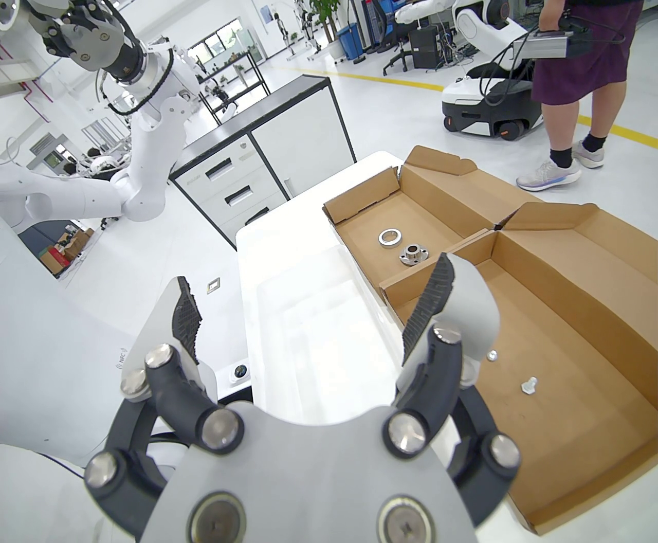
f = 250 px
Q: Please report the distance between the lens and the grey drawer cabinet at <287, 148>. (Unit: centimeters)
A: 103.6 centimeters
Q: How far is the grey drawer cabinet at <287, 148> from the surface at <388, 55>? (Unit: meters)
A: 4.202 meters
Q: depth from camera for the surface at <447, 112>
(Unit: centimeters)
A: 180.3 centimeters
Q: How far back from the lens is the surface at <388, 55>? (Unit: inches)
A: 150.9 inches
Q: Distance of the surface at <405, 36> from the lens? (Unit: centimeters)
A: 330.5 centimeters
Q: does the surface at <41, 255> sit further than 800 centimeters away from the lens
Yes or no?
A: no
